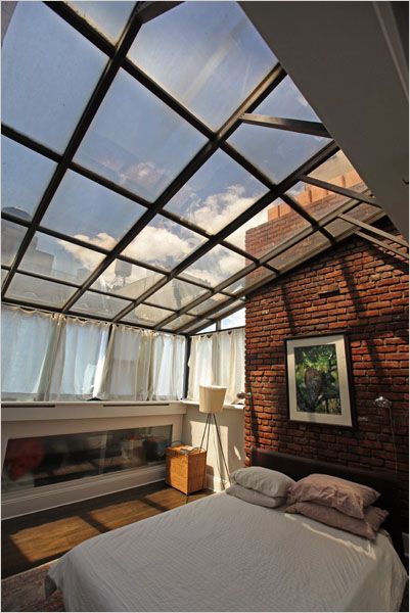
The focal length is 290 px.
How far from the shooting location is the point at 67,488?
3814mm

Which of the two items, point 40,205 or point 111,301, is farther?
point 111,301

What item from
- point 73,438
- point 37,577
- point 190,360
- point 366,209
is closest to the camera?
point 37,577

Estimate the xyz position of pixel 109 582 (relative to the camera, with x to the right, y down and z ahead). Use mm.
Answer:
(-515, 1498, 1580)

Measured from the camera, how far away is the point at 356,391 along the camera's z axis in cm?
310

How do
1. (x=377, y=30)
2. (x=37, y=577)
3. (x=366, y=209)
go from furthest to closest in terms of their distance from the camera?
(x=366, y=209), (x=37, y=577), (x=377, y=30)

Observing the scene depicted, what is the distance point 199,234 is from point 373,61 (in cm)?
218

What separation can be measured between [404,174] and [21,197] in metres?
2.75

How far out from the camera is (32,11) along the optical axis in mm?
1521

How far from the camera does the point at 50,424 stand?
12.4ft

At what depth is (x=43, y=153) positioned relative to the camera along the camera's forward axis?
2.13 metres

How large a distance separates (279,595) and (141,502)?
2.81m

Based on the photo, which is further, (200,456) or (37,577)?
(200,456)

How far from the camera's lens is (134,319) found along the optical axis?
190 inches

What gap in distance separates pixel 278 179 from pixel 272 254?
107 centimetres

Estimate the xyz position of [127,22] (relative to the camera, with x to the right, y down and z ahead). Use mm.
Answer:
(-428, -1562, 1606)

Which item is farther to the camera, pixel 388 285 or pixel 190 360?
pixel 190 360

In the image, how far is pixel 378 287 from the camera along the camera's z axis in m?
3.13

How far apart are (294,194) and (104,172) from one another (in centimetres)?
175

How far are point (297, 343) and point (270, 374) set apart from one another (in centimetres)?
56

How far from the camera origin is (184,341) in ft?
18.4

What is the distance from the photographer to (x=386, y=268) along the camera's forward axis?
3.12m

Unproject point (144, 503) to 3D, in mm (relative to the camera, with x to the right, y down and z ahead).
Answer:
(-790, 2577, 3820)
